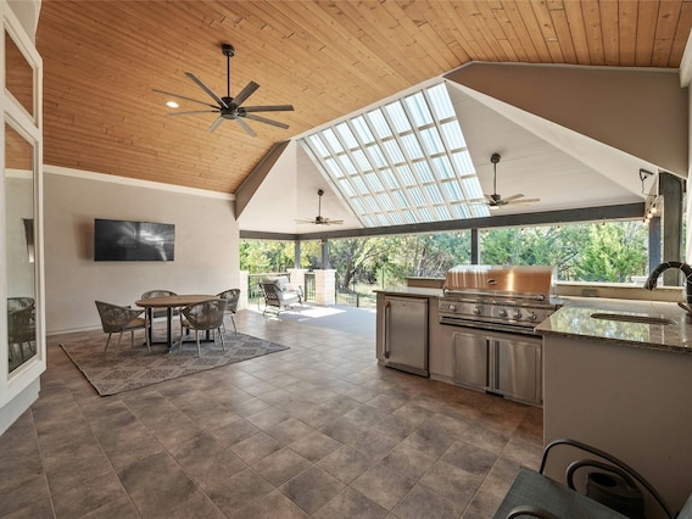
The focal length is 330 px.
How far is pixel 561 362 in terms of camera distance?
1791 mm

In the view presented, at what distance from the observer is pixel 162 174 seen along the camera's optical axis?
7.02 meters

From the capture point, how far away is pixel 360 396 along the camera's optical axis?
3231mm

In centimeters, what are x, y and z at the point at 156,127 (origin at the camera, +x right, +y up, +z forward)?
(-335, 234, 578)

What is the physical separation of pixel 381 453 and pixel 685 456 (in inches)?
62.7

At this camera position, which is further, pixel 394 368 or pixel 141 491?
pixel 394 368

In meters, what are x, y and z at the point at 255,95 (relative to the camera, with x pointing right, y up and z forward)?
(-1.39, 2.51, 5.00)

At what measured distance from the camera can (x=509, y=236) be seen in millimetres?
15727

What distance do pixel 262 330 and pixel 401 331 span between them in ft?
10.9

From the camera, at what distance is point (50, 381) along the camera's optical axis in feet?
11.8

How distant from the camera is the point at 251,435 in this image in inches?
99.3

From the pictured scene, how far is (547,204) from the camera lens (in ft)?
23.7

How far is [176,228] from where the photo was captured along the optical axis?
749 centimetres

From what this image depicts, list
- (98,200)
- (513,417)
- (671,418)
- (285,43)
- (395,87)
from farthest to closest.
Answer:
(98,200), (395,87), (285,43), (513,417), (671,418)

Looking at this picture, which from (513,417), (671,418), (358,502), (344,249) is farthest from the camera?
(344,249)

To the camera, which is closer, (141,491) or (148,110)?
(141,491)

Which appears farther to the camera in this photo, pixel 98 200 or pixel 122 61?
pixel 98 200

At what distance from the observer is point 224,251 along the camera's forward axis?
840cm

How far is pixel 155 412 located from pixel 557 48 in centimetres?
511

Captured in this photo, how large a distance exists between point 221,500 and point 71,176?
22.3 feet

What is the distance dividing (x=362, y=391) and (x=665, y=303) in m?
2.90

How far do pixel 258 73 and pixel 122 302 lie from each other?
5301mm

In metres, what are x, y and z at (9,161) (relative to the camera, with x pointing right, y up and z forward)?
(-2.72, 0.79, 2.66)
